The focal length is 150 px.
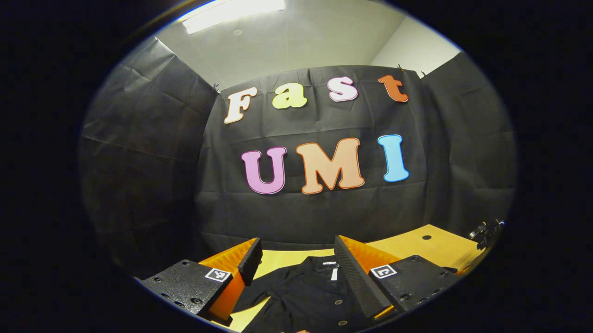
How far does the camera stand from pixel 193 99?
0.734 meters

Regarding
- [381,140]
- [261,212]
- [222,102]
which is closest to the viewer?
[381,140]

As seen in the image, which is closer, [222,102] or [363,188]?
[363,188]

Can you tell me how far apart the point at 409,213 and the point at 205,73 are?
343.9cm

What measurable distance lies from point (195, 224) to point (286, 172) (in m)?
0.773

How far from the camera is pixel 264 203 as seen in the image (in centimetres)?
81.4

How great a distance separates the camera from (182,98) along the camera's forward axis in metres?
0.618

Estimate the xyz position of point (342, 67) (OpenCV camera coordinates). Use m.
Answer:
(0.335, -0.836, 0.781)

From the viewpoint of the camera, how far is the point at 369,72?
712 millimetres

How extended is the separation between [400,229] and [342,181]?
0.498 metres

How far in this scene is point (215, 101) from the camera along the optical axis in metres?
1.020

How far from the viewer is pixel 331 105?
775 millimetres

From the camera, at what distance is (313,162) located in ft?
2.478

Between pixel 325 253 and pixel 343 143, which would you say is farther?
pixel 343 143

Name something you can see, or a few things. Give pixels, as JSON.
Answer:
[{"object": "black button-front garment", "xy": [308, 296]}, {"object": "wooden table", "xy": [417, 247]}]

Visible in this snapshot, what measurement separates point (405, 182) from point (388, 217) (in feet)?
0.763

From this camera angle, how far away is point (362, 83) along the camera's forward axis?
0.722 m

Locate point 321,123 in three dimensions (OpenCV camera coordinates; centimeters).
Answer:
(13.9, -28.8, 77.7)
